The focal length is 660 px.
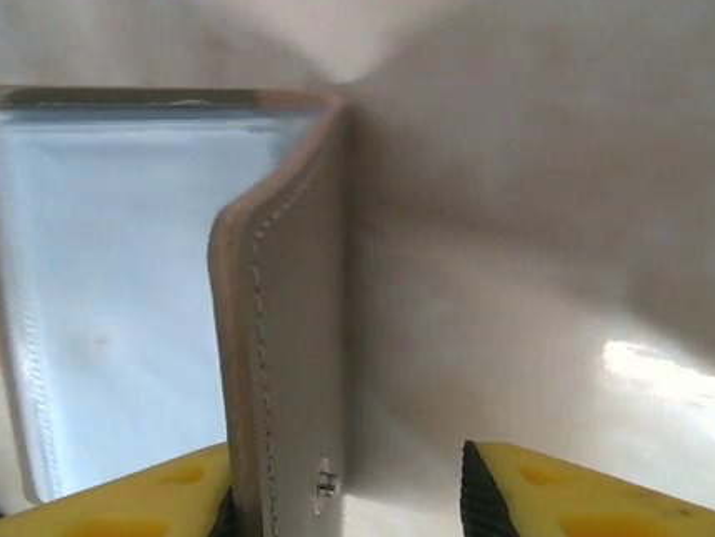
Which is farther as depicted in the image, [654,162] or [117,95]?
[117,95]

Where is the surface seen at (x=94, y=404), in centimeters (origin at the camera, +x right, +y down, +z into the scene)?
(-5.8, 3.0, 14.6)

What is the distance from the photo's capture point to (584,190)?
0.111 m

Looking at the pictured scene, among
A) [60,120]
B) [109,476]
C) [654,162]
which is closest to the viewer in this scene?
[654,162]

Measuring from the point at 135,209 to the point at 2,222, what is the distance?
0.092 feet

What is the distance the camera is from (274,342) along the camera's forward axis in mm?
84

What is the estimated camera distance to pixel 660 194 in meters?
0.104

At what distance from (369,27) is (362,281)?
0.054m

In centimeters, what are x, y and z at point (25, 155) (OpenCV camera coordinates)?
(-6.4, -2.2, 12.6)

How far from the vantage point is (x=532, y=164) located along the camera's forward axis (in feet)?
0.378

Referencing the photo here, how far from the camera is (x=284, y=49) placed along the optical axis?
142mm

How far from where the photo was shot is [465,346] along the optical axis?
0.136 m

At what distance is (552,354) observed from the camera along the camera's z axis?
0.408 ft

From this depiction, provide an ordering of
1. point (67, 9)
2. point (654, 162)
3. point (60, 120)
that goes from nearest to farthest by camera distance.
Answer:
point (654, 162)
point (60, 120)
point (67, 9)

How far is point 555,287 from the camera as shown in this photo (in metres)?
0.120

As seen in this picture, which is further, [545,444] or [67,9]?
[67,9]

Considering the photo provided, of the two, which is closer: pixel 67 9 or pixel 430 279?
pixel 430 279

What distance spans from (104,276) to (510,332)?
0.082 meters

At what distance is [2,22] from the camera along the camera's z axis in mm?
210

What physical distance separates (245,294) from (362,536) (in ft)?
0.395

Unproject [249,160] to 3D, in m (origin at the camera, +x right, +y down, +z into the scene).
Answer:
(-0.020, -0.020, 0.123)

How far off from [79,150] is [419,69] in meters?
0.067

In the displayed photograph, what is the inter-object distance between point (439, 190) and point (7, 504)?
1.047 feet
